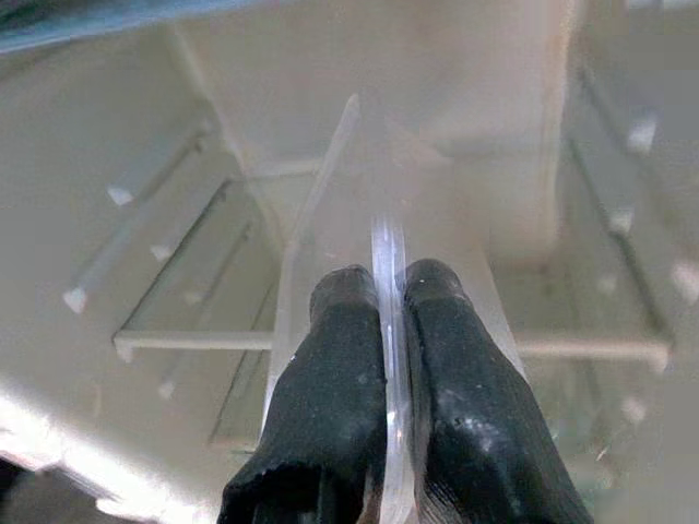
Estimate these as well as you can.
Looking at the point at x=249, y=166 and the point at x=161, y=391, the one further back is the point at x=249, y=166.
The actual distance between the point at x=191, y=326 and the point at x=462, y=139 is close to 12 inches.
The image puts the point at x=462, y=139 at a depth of 16 inches.
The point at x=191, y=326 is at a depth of 17 inches.
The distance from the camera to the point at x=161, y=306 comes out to 15 inches.
